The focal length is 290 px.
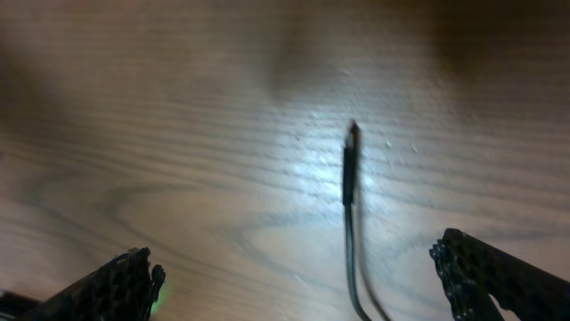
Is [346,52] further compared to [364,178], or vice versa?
[364,178]

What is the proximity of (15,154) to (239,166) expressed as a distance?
203 millimetres

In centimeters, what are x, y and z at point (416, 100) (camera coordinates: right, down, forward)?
(6.1, -2.7, 13.1)

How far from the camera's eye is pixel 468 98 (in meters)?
0.125

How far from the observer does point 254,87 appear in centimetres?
15.1

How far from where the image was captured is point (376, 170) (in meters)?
0.151

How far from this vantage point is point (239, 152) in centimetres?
17.1

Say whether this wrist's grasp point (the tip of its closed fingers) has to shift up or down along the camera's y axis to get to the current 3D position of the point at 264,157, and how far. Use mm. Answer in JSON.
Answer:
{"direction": "up", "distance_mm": 36}

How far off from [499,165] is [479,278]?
85 mm

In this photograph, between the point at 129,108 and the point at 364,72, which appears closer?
the point at 364,72

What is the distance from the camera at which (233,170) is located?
178 millimetres

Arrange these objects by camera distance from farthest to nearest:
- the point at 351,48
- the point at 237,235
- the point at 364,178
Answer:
the point at 237,235, the point at 364,178, the point at 351,48

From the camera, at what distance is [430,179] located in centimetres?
14.4

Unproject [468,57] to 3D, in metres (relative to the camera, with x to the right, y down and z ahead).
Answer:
(0.077, -0.042, 0.118)

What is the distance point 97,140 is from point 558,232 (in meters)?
0.274

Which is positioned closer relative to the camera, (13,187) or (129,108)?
(129,108)

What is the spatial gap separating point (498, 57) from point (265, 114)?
0.105 meters

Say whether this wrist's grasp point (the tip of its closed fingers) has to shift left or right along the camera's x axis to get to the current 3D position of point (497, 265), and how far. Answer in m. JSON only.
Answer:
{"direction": "right", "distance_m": 0.049}

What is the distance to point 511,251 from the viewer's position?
148mm

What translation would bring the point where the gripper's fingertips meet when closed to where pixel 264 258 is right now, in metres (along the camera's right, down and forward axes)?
(-0.013, 0.035, 0.108)

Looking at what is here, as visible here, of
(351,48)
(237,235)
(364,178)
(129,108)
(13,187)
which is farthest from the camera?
(13,187)

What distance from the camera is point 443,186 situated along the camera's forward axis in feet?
0.473

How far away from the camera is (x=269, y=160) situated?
0.167 metres

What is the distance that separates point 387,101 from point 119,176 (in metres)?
0.188

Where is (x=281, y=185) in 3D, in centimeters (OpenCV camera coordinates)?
(0.0, 1.5, 17.2)

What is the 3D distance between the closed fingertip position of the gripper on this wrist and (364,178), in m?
0.079

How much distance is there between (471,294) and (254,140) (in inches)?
4.70
